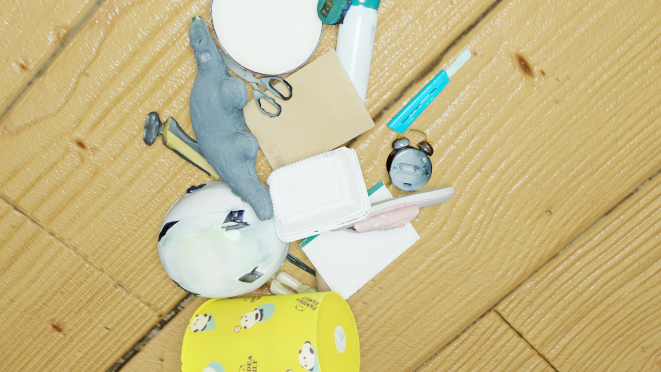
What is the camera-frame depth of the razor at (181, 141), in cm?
86.7
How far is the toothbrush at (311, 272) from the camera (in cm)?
98.7
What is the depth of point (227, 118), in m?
0.772
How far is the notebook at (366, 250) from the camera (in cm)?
93.4
